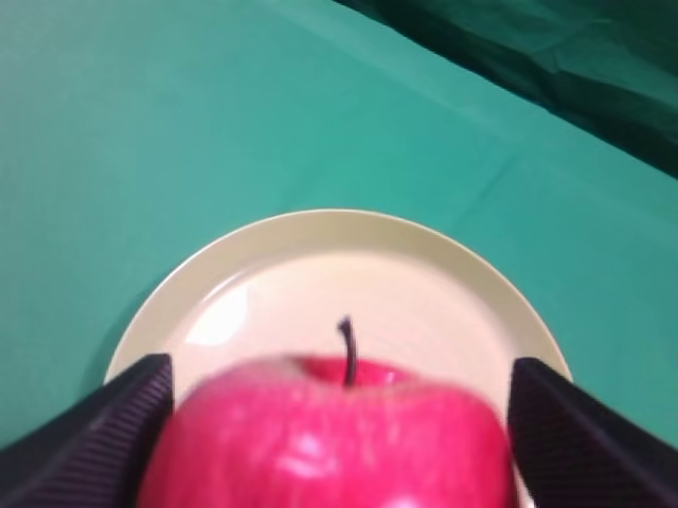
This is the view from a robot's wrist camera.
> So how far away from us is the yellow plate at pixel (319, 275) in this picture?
27.0 cm
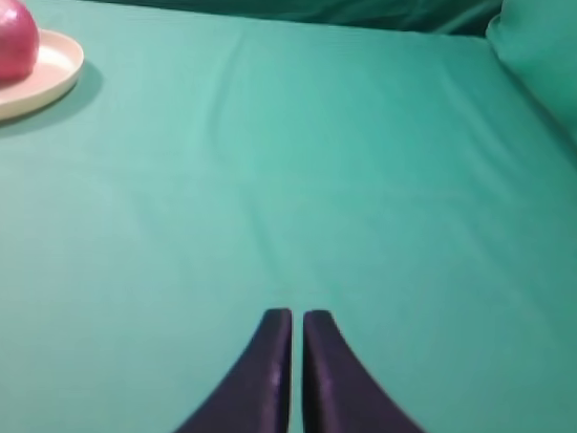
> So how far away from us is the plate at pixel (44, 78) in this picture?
52.3 cm
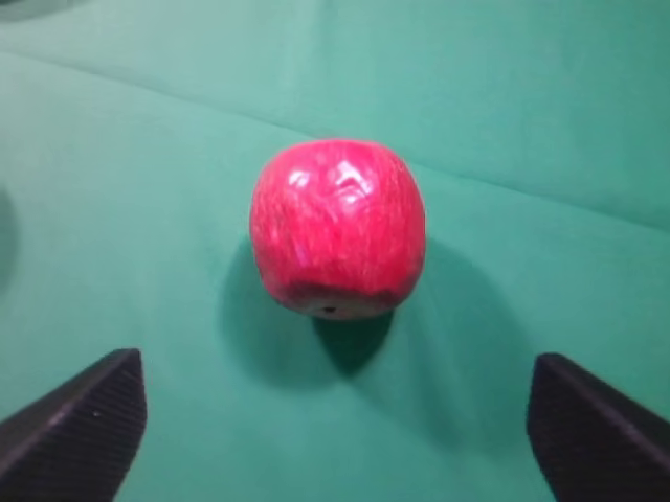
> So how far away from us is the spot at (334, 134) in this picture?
29.0 cm
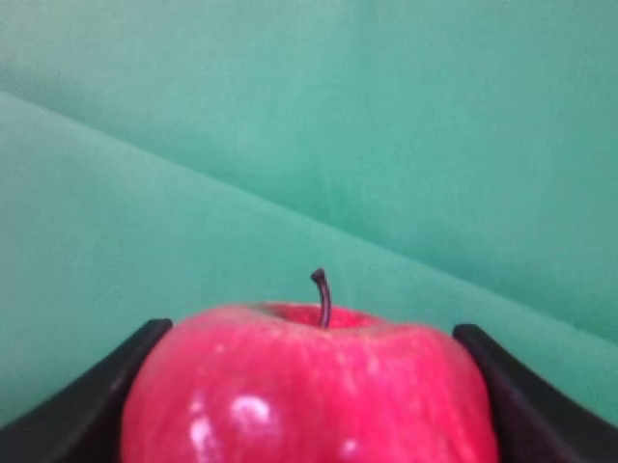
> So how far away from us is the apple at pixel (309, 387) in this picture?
8.1 cm
